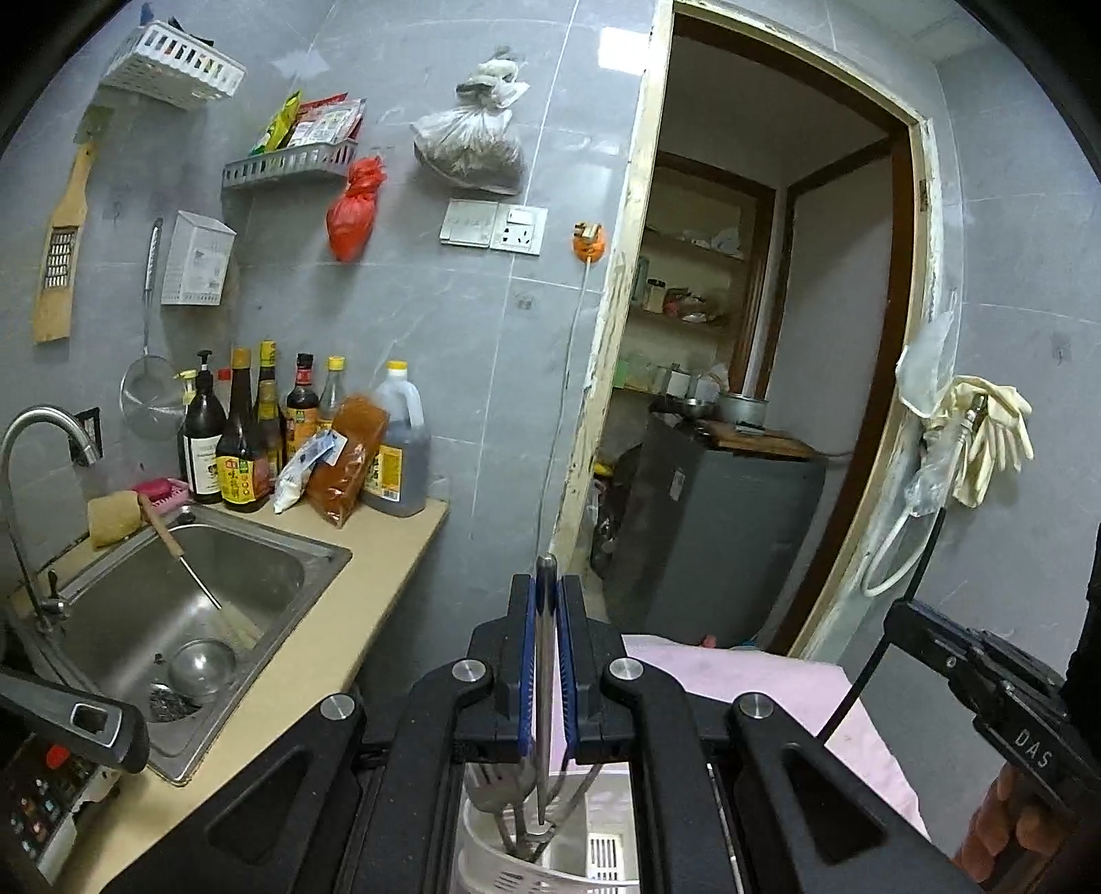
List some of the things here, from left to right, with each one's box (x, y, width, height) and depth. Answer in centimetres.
1. white plastic utensil basket: [222, 140, 134, 48], 46.8 cm
2. brown plastic bag: [306, 395, 82, 133], 60.7 cm
3. red plastic bag: [326, 155, 60, 108], 53.2 cm
4. plastic jug: [361, 360, 69, 157], 65.4 cm

